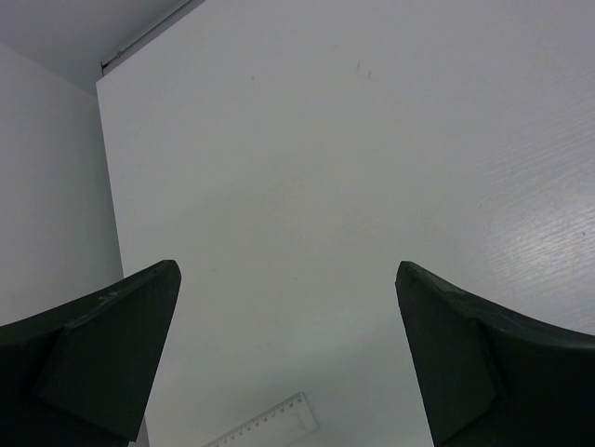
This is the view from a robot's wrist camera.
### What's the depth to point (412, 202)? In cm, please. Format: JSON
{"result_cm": 31.8}

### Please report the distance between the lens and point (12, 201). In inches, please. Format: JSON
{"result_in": 17.8}

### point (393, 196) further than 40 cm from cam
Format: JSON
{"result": false}

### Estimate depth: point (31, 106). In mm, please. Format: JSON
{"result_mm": 530}

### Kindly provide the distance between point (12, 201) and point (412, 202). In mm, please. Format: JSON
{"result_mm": 480}

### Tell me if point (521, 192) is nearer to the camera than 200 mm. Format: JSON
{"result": false}

